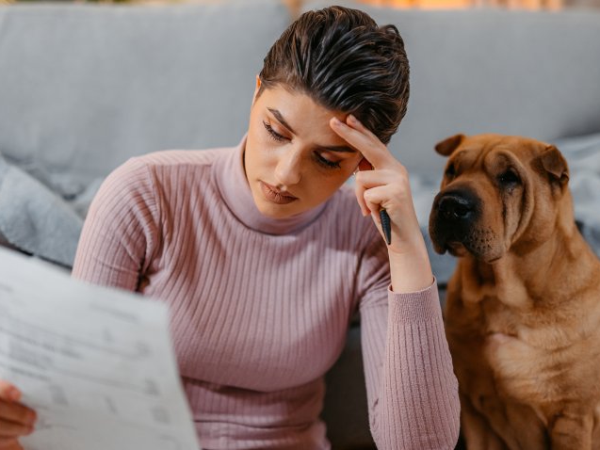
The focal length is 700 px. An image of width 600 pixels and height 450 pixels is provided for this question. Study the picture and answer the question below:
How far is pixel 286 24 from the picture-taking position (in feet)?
6.11

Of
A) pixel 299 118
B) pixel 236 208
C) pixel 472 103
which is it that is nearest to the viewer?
pixel 299 118

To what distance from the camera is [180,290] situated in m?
0.90

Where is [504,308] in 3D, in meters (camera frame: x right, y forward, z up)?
(0.32, 1.09, -0.13)

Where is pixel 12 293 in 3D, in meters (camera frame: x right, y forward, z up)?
(-0.22, 0.54, -0.05)

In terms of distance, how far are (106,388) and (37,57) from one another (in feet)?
4.46

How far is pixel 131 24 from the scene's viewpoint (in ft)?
5.84

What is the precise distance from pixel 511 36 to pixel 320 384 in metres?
1.33

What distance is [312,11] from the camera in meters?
0.79

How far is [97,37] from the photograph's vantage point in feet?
5.75

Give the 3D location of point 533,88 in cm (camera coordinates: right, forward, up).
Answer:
(66, 196, 38)

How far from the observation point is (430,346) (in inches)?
33.6

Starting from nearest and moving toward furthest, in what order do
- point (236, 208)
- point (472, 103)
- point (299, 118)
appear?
point (299, 118), point (236, 208), point (472, 103)

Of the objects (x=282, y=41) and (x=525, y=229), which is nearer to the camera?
(x=282, y=41)

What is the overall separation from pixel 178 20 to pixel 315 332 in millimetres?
1143

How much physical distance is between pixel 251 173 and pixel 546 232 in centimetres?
48

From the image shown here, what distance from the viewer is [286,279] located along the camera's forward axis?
38.0 inches

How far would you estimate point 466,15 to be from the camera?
1991 mm

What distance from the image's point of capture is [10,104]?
1700 millimetres

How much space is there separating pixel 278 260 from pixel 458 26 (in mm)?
1251

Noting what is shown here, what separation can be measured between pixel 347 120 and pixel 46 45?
1203 mm

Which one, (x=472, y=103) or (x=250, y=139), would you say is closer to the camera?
(x=250, y=139)

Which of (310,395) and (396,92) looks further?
(310,395)
